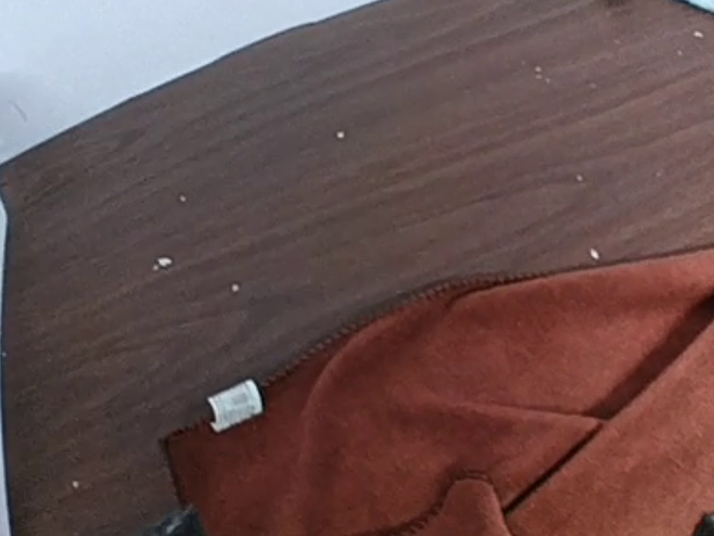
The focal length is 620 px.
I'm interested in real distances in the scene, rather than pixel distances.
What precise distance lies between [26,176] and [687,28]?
20.81 inches

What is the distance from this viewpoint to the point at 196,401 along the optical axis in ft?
1.03

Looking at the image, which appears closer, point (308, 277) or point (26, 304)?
point (308, 277)

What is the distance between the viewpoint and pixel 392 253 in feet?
1.11

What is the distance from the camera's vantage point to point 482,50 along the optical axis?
416 mm

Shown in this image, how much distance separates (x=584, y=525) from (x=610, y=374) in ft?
0.25

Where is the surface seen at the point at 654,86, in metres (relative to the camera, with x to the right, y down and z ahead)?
(0.200, -0.123, 0.369)

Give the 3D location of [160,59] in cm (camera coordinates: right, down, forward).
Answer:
(-15.8, -16.1, 45.1)

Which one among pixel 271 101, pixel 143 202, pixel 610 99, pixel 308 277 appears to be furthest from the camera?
pixel 271 101

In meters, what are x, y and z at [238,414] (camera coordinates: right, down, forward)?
(-0.059, 0.072, 0.294)

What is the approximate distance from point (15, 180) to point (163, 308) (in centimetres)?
20.9

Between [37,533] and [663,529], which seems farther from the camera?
[37,533]

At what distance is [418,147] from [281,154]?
0.09 meters

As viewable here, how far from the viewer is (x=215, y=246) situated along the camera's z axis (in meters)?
0.37

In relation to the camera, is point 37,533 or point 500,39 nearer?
point 37,533

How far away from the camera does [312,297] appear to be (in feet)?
1.10

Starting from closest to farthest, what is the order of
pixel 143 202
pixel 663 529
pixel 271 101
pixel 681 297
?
1. pixel 663 529
2. pixel 681 297
3. pixel 143 202
4. pixel 271 101

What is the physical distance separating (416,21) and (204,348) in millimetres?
291

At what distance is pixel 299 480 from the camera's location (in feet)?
0.93

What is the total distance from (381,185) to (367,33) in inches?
6.06

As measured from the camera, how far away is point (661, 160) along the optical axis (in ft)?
1.11

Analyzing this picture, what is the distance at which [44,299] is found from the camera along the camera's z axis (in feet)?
1.22

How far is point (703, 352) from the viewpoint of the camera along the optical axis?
255 millimetres
